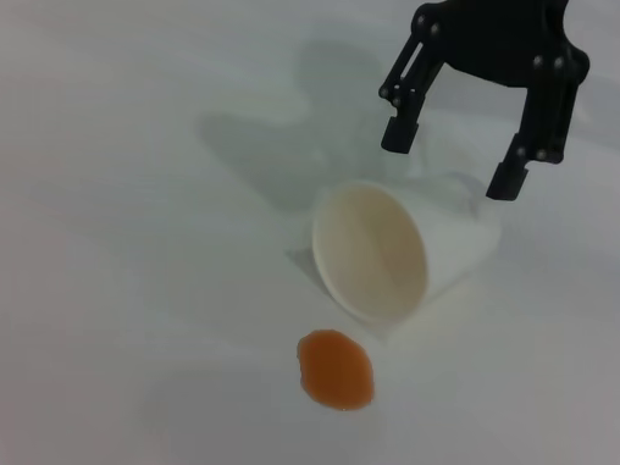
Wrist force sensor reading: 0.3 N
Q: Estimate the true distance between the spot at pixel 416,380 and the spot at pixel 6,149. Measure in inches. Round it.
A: 10 inches.
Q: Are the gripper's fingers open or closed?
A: Open, with a gap between them
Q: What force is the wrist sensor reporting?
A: 0.3 N
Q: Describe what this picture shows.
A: A black two-fingered gripper is held over a white cup lying on its side on a pale surface, with a small flat orange item near the cup's rim.
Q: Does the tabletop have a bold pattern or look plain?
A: The surface looks plain and pale, with only soft shadows on it.
